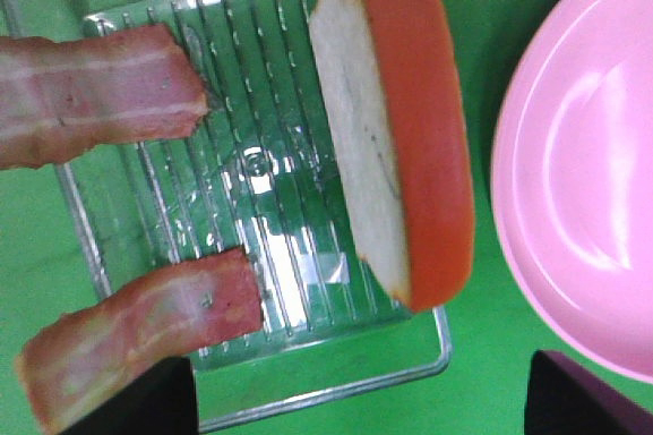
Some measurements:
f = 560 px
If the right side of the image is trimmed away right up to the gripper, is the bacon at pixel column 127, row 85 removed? No
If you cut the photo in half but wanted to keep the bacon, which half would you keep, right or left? Left
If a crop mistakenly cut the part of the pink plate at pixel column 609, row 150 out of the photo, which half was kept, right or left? Left
